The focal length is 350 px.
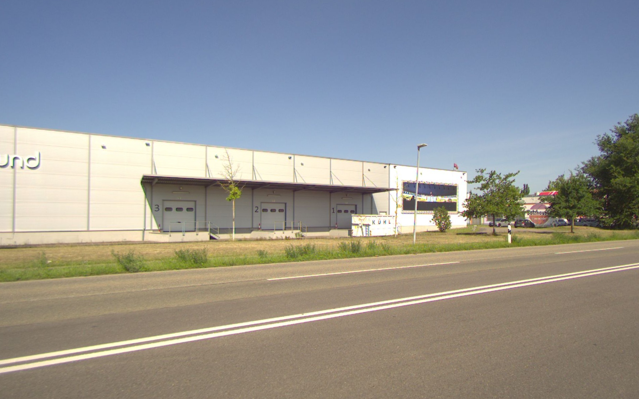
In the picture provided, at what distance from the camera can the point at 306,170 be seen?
42.4 m

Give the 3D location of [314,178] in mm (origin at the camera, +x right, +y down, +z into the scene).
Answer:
(-561, -2496, 42859)

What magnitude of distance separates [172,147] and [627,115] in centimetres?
6045

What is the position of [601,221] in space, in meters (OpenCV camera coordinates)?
(39.62, 2.99, 48.70)

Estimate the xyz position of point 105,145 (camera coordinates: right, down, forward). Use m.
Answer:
(-19.34, -4.67, 32.14)

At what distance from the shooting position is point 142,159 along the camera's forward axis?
33595mm

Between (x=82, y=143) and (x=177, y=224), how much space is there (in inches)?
413

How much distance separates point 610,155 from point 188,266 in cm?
6159

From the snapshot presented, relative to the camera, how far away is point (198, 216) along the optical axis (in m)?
36.0

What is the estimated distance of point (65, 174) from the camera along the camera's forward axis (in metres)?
30.6

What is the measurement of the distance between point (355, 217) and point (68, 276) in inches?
1290

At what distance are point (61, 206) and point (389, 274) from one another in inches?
1278

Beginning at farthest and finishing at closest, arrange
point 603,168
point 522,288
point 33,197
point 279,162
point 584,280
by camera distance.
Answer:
point 603,168, point 279,162, point 33,197, point 584,280, point 522,288

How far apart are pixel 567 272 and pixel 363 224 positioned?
30532 mm

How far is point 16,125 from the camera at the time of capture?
29168mm

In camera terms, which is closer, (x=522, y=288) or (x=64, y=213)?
(x=522, y=288)

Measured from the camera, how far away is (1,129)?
28.7 metres

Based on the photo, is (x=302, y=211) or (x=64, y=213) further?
(x=302, y=211)

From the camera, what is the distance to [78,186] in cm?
3109

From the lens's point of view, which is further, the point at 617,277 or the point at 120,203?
the point at 120,203

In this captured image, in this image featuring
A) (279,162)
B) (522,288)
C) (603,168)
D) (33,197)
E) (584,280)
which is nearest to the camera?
(522,288)

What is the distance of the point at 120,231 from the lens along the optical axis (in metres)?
32.4

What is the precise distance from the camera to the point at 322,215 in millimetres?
43225
